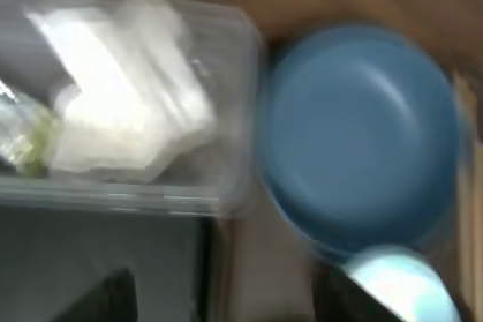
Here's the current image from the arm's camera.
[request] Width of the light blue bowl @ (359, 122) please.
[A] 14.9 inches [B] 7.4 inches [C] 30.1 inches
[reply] B
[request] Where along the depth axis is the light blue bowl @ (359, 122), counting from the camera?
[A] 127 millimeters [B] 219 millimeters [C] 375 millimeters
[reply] C
